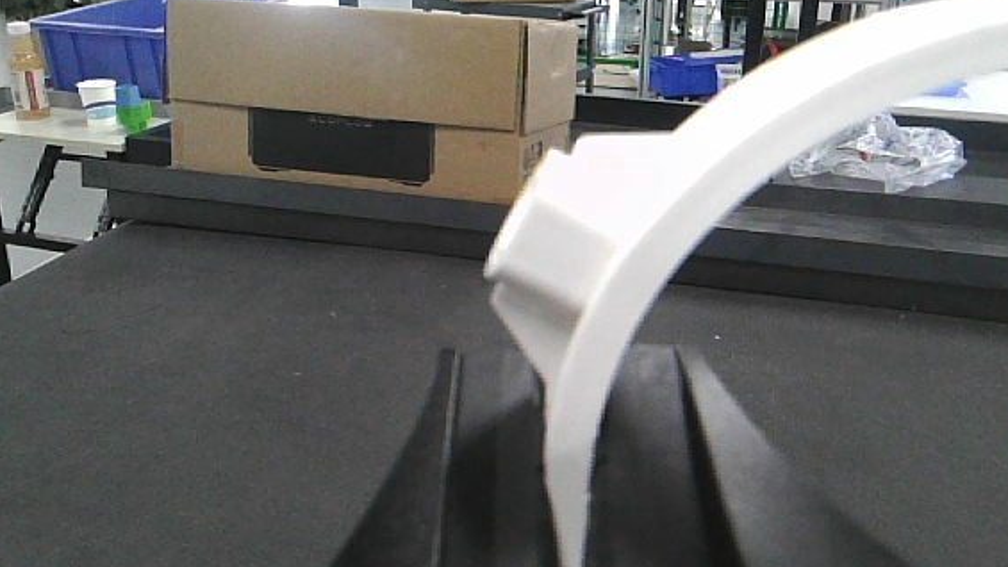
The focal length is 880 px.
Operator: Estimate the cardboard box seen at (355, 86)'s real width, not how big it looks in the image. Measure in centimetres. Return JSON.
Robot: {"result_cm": 21.6}
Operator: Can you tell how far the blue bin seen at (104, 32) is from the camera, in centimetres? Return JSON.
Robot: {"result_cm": 170.4}
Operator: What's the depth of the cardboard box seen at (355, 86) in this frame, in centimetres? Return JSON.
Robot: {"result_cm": 103.8}
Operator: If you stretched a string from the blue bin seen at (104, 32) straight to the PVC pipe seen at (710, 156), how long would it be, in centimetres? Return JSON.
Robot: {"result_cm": 186.9}
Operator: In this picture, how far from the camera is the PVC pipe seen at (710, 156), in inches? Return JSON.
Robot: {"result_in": 3.5}
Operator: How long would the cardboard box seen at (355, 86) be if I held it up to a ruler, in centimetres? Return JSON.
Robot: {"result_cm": 50.2}
